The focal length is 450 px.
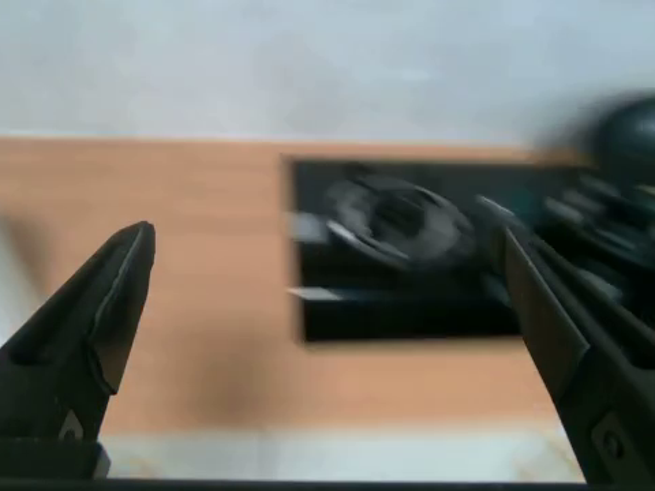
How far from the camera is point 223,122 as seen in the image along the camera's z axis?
2.948 ft

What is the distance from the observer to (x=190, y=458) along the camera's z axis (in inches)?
17.84

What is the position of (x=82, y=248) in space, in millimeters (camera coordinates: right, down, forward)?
(-350, 5, 610)

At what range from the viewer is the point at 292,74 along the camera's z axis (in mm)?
845

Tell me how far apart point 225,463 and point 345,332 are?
0.22 metres

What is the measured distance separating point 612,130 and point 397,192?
1.282 ft

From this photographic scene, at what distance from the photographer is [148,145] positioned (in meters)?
0.81

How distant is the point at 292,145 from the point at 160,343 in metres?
0.49

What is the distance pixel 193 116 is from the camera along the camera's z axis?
874mm

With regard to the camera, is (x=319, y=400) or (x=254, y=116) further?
(x=254, y=116)

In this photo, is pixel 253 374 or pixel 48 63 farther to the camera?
pixel 48 63

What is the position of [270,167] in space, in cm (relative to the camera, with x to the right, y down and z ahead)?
(-10.7, -14.6, 82.4)

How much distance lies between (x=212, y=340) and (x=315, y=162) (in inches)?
16.54

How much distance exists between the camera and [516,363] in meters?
0.60

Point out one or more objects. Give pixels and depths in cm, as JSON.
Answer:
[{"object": "stove", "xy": [430, 253], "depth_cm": 71.7}]

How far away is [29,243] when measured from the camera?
600 mm

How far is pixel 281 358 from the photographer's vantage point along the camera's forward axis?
1.803ft
